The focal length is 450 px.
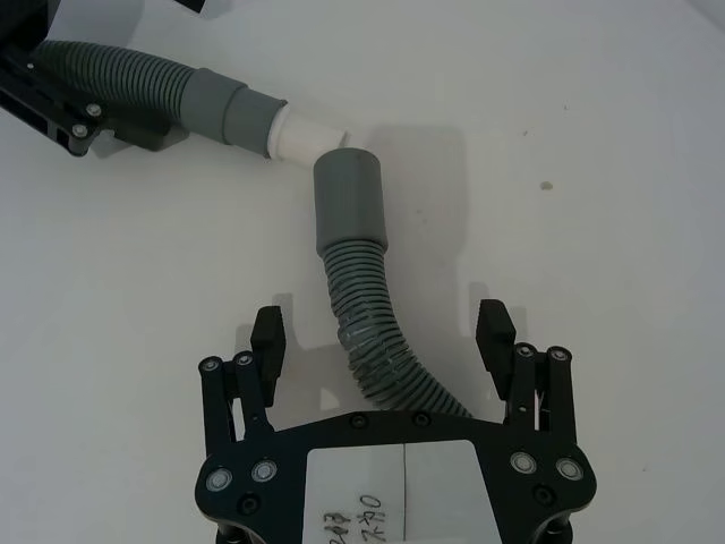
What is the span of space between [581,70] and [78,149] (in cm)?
19.8

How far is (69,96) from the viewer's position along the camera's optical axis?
13.8 centimetres

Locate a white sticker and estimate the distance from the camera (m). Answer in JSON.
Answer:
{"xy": [402, 493], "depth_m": 0.097}

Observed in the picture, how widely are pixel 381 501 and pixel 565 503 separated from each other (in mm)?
41

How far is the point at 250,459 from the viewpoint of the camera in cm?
10.7

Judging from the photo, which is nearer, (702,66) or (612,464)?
(612,464)

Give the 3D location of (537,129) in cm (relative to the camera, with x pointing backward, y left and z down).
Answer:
(-18.0, -7.0, -5.8)

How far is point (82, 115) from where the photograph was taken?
140 mm

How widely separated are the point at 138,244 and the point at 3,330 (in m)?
0.054

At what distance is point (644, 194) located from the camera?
0.564 ft

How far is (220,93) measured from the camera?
0.162 metres

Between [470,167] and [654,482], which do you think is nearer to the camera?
[654,482]

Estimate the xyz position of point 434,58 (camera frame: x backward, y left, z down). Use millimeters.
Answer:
(-191, -30, -92)

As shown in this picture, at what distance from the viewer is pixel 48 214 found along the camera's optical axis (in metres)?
0.167

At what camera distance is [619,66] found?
7.50 inches

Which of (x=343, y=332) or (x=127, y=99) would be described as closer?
(x=343, y=332)

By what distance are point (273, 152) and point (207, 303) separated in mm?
61

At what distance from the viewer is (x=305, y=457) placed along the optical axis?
0.106 metres
